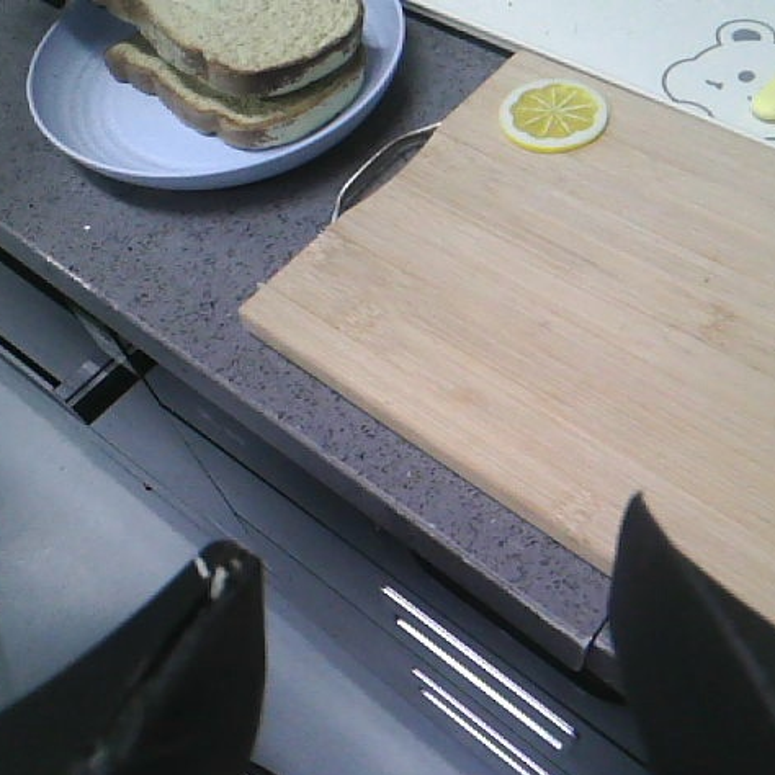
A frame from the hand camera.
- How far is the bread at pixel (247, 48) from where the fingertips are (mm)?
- 389 mm in a straight line.
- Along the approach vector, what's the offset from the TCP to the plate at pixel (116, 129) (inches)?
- Estimated 16.0 in.
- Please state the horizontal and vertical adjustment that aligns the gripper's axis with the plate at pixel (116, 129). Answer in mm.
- It's 185 mm to the left and 37 mm up in the gripper's frame.
